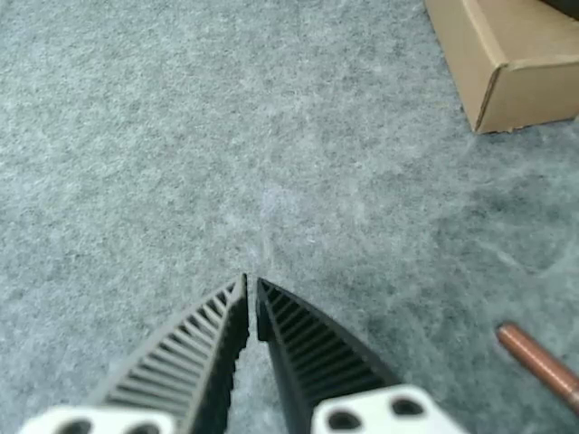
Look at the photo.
camera depth of the spot at pixel x=358, y=236 (centimetres)	16.9
the spot at pixel x=14, y=187 distance from the box @ x=507, y=64 (centimetres)	22.5
range to the box @ x=507, y=64 (centimetres)	14.4
measured depth of the spot at pixel x=14, y=187 (centimetres)	20.4
camera depth of the spot at pixel x=250, y=173 (centimetres)	18.8
the spot at pixel x=133, y=151 to the spot at pixel x=63, y=369 depth separation (centimetres)	4.1
the spot at pixel x=404, y=208 camera depth (centimetres)	17.0
the spot at pixel x=447, y=174 camera depth (centimetres)	17.4
